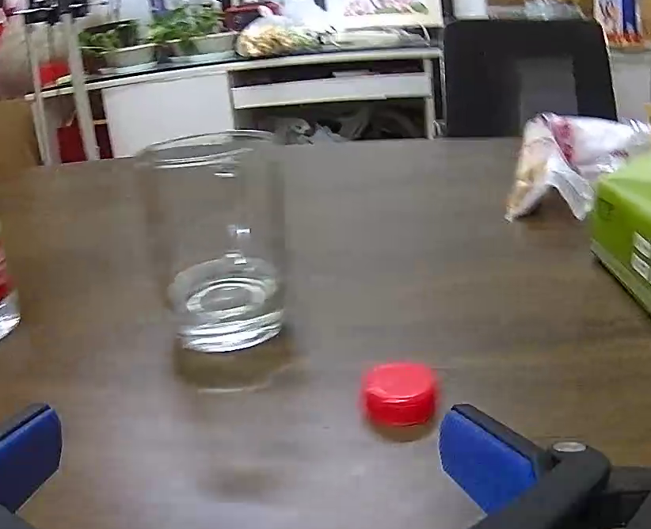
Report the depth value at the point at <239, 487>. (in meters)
The distance between the lens and the point at <239, 487> is 0.17 m.
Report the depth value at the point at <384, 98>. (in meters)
The distance between the lens and the point at <384, 98> is 1.67 m.
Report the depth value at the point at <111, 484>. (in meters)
The distance between the lens and the point at <111, 484> is 0.17 m.
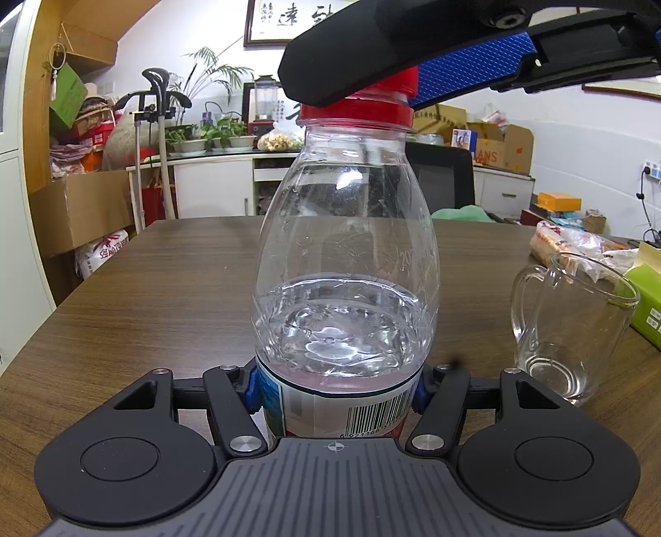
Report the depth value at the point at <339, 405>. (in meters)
The distance between the lens and the point at <339, 405> is 0.09 m.
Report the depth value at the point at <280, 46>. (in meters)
The distance between the lens and the point at <280, 46> is 1.52 m.
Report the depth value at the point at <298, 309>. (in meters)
The distance between the lens and the point at <298, 309> is 0.08 m.
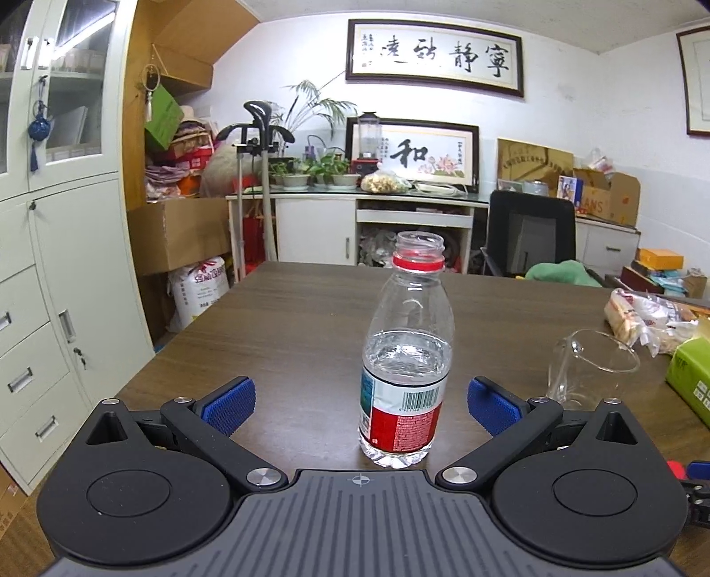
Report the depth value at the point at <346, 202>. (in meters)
The distance between the lens and the point at <346, 202> is 1.50 m.
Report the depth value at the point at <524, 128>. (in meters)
The distance between the lens and the point at <524, 128> is 1.77 m.
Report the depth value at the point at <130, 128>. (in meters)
The distance between the lens and the point at <130, 128> is 1.18 m.
